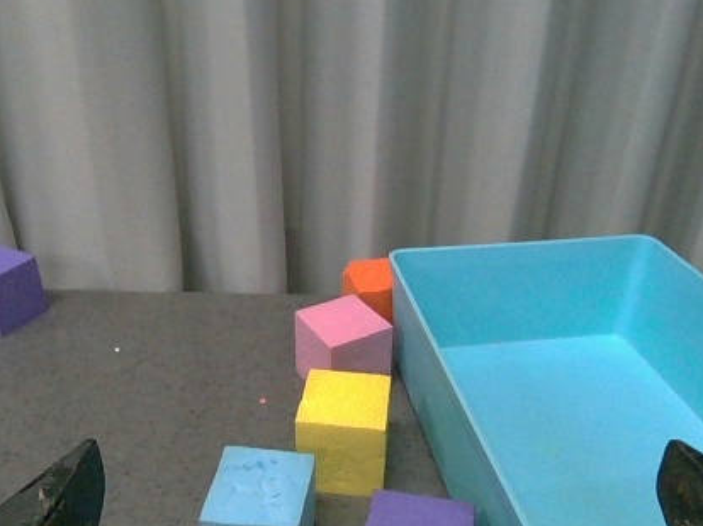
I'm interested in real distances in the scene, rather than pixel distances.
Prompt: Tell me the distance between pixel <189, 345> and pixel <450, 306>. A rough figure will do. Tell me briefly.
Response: Roughly 24 cm in a straight line.

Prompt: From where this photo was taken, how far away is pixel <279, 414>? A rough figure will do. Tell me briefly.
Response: Roughly 53 cm from the viewpoint.

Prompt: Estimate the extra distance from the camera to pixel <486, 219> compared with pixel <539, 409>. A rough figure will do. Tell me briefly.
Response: About 16 cm further away.

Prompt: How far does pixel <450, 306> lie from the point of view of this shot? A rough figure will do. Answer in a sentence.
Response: That's 61 cm.

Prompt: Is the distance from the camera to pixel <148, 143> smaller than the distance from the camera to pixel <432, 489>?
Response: no

